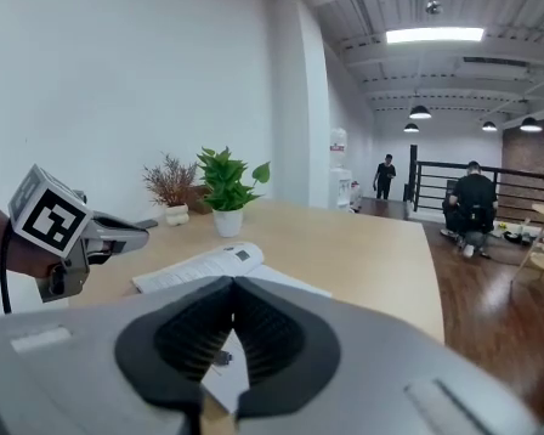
Question: Kindly provide the distance between the point at (177, 192) and the book located at (208, 269). A rough figure will do.
Answer: around 41 cm

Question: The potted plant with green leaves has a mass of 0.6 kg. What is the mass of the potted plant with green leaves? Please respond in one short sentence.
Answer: The mass of the potted plant with green leaves is 0.6 kg.

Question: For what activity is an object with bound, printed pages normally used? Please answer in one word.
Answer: Reading

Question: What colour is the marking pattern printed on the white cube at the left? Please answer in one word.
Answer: Black

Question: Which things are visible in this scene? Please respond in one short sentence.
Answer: The scene shows a gripper, a marked cube, potted plants, an open book, a desk, a water dispenser, a railing, hanging lamps and two people.

